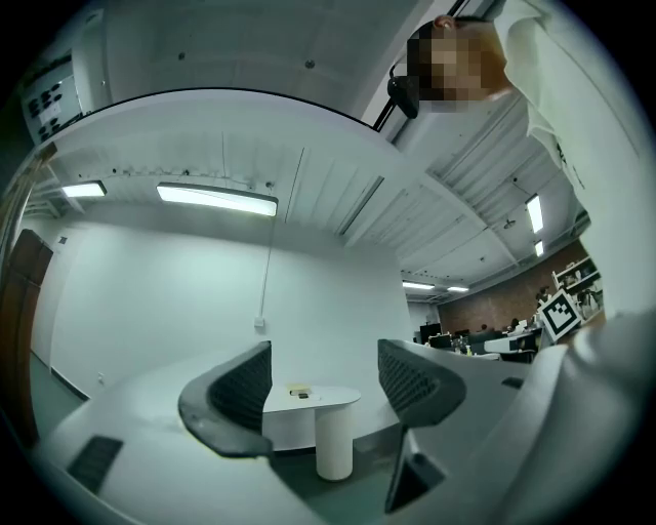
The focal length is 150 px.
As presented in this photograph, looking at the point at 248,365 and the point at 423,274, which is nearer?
the point at 248,365

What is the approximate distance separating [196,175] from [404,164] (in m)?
2.038

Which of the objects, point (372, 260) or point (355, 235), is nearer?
point (355, 235)

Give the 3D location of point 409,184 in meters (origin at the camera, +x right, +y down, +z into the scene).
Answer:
(0.756, -0.741, 1.238)

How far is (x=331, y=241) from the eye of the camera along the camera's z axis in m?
2.133

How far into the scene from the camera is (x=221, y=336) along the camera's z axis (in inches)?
46.24

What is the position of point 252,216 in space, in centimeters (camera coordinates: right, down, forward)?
(-97.4, -61.5, 184.9)

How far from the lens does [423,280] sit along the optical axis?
12.525ft

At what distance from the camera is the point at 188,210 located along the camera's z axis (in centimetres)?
153.4

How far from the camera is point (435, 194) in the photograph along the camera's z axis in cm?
156.9

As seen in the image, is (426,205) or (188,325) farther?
(426,205)

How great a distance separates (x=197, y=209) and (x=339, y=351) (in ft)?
8.009

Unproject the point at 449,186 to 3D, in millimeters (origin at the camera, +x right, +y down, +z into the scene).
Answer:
(1441, -923, 1433)

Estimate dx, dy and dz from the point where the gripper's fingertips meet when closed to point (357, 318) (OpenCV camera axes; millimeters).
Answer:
(341, 590, 1638)

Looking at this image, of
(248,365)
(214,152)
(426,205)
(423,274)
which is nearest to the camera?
(248,365)

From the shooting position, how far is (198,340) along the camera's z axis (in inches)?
42.18

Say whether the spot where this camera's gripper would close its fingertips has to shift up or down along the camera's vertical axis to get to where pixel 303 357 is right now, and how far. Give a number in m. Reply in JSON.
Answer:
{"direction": "down", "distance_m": 0.855}

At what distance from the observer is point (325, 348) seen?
1.471 meters

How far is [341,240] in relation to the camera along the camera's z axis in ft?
7.255

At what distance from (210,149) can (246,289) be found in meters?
1.413

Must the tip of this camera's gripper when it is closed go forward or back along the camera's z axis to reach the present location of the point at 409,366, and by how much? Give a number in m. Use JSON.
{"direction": "back", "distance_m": 0.039}

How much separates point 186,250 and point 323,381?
2.008 m

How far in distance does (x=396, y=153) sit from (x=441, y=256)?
274.7cm

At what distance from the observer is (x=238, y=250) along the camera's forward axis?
159.4 centimetres

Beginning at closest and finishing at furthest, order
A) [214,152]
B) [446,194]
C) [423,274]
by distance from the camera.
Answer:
1. [214,152]
2. [446,194]
3. [423,274]

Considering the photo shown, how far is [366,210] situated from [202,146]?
6.137 feet

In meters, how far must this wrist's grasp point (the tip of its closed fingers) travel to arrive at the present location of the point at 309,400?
1.192
